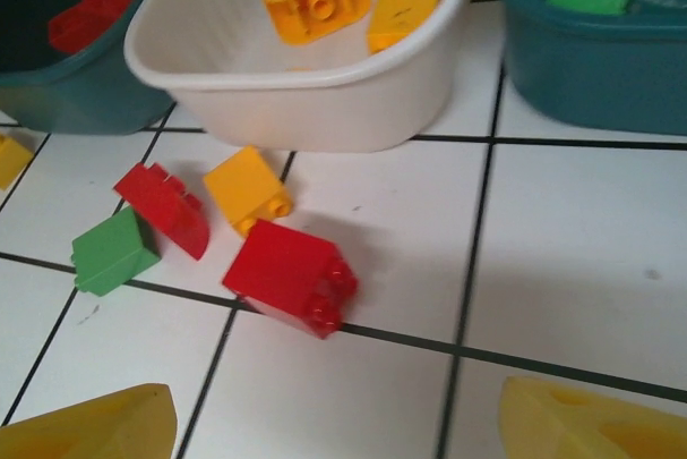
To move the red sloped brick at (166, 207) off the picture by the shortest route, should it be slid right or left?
Left
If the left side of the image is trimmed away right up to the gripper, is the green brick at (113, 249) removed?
Yes
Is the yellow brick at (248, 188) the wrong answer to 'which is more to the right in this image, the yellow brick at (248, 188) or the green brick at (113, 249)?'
No
